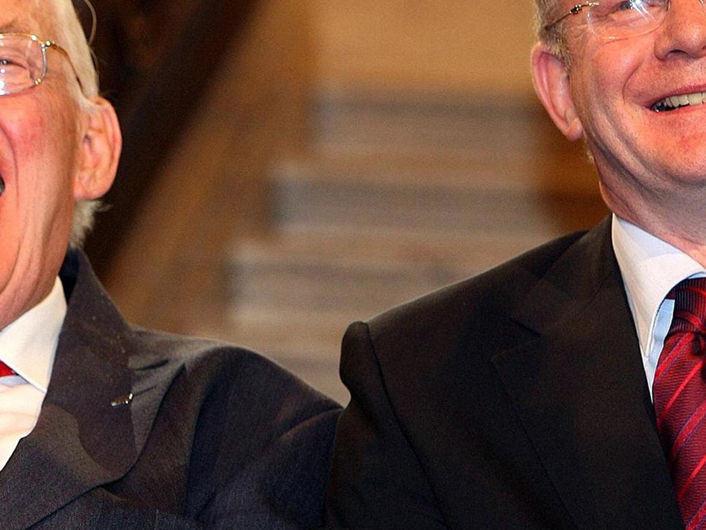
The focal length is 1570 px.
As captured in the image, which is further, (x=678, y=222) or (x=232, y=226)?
(x=232, y=226)

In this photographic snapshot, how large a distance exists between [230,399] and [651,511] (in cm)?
64

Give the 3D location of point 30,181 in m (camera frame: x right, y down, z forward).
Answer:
(-0.48, -0.12, 2.30)

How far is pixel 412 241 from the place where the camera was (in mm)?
4149

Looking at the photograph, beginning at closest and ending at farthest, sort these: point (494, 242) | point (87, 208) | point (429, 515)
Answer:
point (429, 515), point (87, 208), point (494, 242)

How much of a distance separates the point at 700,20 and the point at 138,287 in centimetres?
216

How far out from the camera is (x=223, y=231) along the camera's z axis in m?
4.23

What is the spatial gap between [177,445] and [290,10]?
306 centimetres

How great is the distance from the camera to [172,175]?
4.25 meters

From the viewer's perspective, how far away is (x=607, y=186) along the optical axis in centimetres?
226

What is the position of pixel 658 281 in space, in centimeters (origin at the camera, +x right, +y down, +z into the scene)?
(42, 2, 217)

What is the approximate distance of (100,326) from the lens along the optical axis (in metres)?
2.36

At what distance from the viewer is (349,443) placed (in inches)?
85.3

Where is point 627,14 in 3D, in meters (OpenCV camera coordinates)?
(0.38, -0.35, 2.18)

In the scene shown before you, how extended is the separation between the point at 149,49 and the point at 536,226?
3.80 feet

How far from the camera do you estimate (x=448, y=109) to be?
470 centimetres

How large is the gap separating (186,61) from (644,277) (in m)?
2.50

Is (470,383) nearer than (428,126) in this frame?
Yes

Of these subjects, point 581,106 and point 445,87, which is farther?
point 445,87

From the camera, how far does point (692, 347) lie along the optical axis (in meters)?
2.06

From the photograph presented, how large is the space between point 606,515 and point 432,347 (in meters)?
0.36

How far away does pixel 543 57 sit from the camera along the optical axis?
2.38m

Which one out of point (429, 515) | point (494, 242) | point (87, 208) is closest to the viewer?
point (429, 515)
